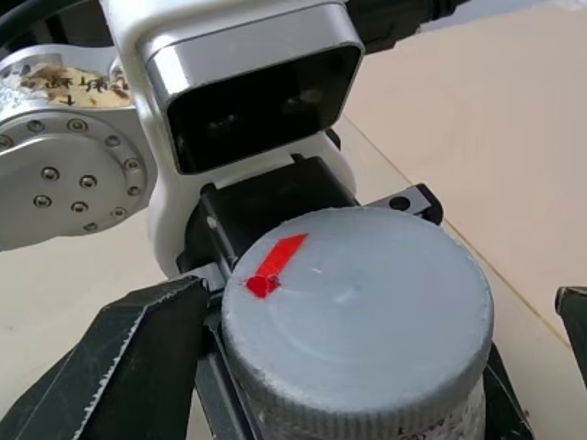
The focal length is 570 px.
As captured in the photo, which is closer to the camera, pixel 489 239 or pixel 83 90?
pixel 83 90

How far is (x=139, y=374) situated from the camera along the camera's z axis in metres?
0.07

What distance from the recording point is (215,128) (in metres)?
0.12

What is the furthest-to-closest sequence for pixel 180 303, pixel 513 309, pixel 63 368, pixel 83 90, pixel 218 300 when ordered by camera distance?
pixel 513 309, pixel 83 90, pixel 218 300, pixel 180 303, pixel 63 368

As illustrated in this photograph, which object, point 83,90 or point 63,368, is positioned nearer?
point 63,368

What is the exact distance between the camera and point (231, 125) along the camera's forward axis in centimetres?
12.3

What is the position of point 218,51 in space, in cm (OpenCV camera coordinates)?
(-1.3, -3.0, 10.5)

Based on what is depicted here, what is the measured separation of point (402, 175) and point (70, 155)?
1.077 ft

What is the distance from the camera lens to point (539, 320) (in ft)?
1.10

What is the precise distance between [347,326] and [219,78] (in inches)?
1.93

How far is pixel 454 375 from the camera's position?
87 millimetres

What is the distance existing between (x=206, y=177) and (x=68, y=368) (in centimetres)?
8.7

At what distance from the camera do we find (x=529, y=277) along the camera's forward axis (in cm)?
36.8

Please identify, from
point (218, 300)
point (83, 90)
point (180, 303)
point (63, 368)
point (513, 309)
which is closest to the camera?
point (63, 368)

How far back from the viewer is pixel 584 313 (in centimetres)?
8.9

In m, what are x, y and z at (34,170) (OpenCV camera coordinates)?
(-0.082, -0.016, 0.189)

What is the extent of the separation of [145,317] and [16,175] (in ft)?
0.44

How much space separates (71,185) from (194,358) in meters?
0.12

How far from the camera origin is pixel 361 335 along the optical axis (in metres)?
0.09

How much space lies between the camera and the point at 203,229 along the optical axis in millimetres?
151

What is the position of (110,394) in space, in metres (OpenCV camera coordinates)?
(-0.020, 0.019, 0.064)
